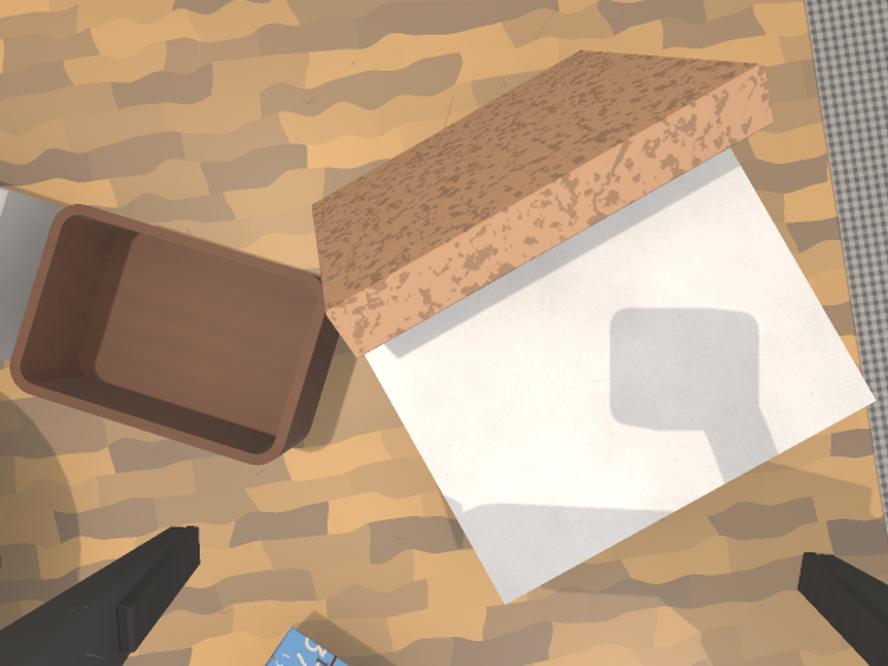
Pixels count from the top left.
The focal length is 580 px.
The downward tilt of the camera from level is 88°.
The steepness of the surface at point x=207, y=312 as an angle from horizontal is 0°.
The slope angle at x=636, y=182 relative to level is 31°.
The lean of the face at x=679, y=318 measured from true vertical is 90°.
